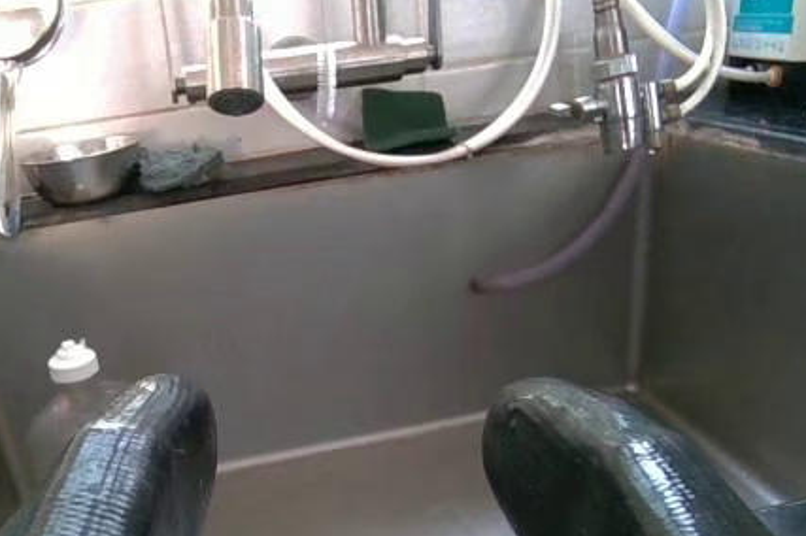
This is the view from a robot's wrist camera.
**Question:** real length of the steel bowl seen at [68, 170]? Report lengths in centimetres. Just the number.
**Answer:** 7.1

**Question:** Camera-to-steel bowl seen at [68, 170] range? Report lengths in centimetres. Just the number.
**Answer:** 50.1

